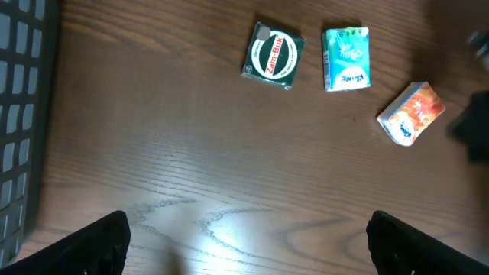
Q: Gripper needs to face the teal pouch near (345, 41). What's the shift across and up/down?
A: Right 0.121 meters, up 0.046 meters.
Q: Forward gap along the gripper's axis between gripper tips and the teal pouch near (345, 41)?
A: About 0.248 meters.
